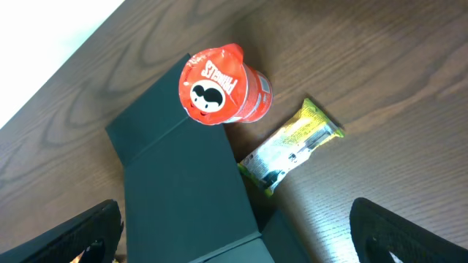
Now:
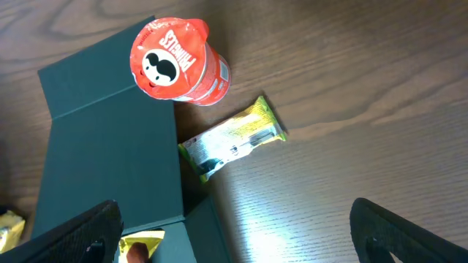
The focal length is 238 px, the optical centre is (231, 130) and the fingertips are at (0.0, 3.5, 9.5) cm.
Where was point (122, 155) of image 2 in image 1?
[189, 184]
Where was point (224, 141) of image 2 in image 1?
[280, 151]
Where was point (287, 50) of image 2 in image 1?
[321, 47]
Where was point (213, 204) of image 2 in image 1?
[284, 216]
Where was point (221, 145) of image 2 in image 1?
[279, 155]
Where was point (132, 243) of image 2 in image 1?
out of view
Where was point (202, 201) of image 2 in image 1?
[273, 215]
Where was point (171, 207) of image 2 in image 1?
[244, 226]
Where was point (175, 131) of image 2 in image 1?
[231, 152]
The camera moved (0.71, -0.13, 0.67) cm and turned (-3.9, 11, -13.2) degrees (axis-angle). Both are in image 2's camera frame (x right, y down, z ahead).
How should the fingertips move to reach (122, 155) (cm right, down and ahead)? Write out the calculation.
Same point in image 1: (189, 184)
Lens distortion: small
With the camera's turn undone = (189, 184) rotated by (3.9, -11, 13.2) degrees = (131, 153)
Disparity in x = 131 - 122 = 9 px, too small to triangulate
Depth by eye ≈ 27.7 cm
Right of the camera = (x - centre x) * depth / focal length = (122 - 231) * 27.7 / 238 = -12.7 cm
Down from the camera = (y - centre y) * depth / focal length = (155 - 130) * 27.7 / 238 = 2.9 cm
From the fingertips = (right, down, depth) - fingertips = (-12.7, 2.9, 27.7) - (0.0, 3.5, 9.5) = (-12.7, -0.6, 18.2) cm
Between the fingers? no
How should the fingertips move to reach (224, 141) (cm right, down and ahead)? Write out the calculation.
Same point in image 1: (280, 151)
Lens distortion: small
With the camera's turn undone = (280, 151) rotated by (3.9, -11, 13.2) degrees = (230, 140)
Disparity in x = 230 - 224 = 6 px, too small to triangulate
Depth by eye ≈ 27.2 cm
Right of the camera = (x - centre x) * depth / focal length = (224 - 231) * 27.2 / 238 = -0.8 cm
Down from the camera = (y - centre y) * depth / focal length = (141 - 130) * 27.2 / 238 = 1.3 cm
From the fingertips = (right, down, depth) - fingertips = (-0.8, 1.3, 27.2) - (0.0, 3.5, 9.5) = (-0.8, -2.2, 17.7) cm
Between the fingers? no
